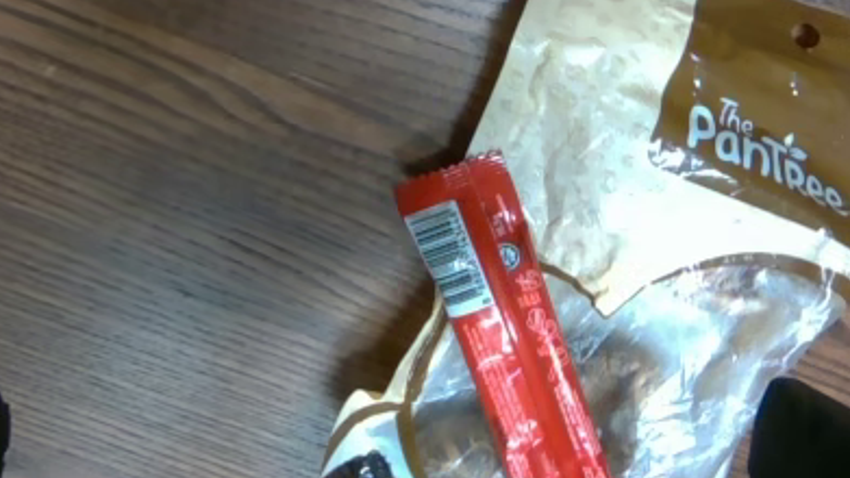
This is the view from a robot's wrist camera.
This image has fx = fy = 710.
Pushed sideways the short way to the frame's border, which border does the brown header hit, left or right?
right

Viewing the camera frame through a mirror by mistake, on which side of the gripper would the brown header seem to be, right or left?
left

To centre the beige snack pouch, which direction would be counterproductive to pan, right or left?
left

